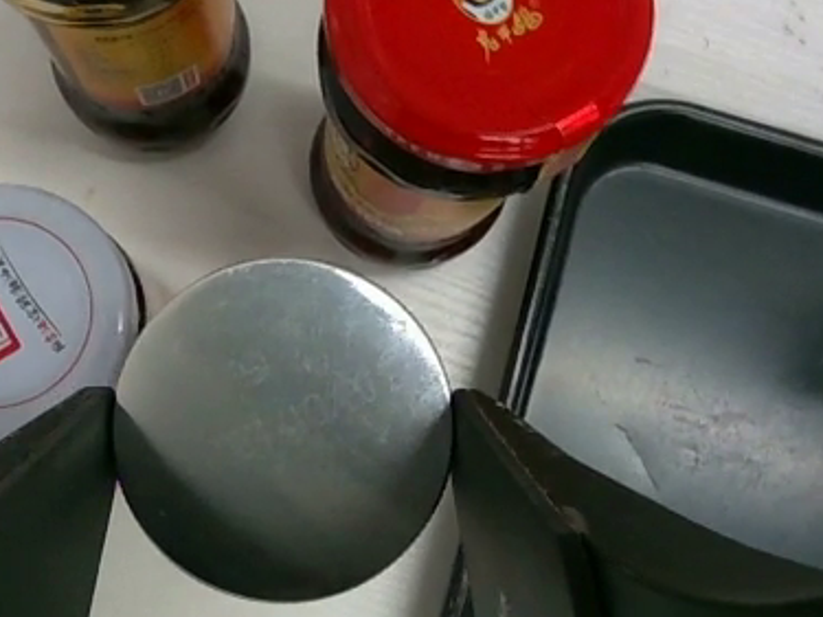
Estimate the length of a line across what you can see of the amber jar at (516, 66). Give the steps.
True size ≈ 6.3 cm
Opposite edges: (319, 38), (634, 83)
Apparent size = √((634 − 319)² + (83 − 38)²) = 318 px
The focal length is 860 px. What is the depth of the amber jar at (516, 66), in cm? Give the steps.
Depth = focal length × true size ÷ apparent size = 860 × 6.3 ÷ 318 = 17.0 cm
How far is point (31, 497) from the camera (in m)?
0.104
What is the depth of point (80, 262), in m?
0.197
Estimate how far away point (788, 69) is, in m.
0.311
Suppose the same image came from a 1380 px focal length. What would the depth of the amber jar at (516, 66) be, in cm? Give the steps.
Depth = focal length × true size ÷ apparent size = 1380 × 6.3 ÷ 318 = 27.3 cm
